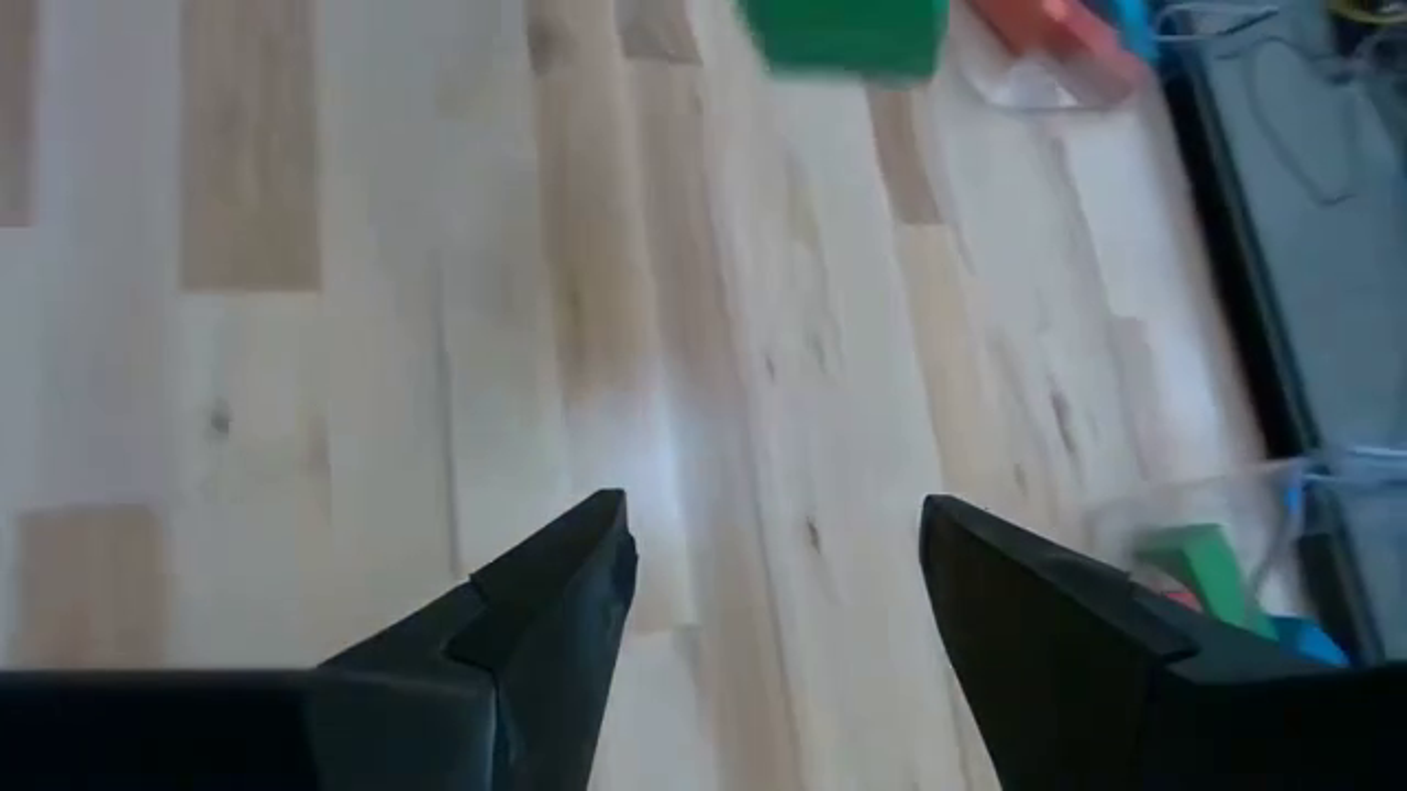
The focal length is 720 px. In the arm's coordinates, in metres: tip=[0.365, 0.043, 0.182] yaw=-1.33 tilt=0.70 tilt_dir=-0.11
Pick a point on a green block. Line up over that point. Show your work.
Green block: at (1183, 550)
Spot straight below the gripper: (612, 579)
Offset right in the image ≈ 0.272 m
Offset up in the image ≈ 0.018 m
Image right, in the arm's axes = (cos(yaw), sin(yaw)) = (cos(-1.33), sin(-1.33)) = (0.238, -0.971)
Image up, in the arm's axes = (-sin(yaw), cos(yaw)) = (0.971, 0.238)
Move = offset right × image right + offset up × image up = 0.272 × (0.238, -0.971) + 0.018 × (0.971, 0.238) = (0.082, -0.260) m
New position = tip + move = (0.365, 0.043) + (0.082, -0.260) = (0.447, -0.217) m
Length of the move = √(0.082² + (-0.260)²) = 0.273 m
Lined up already (within 0.02 m)? 0.273 ≥ 0.02, so no
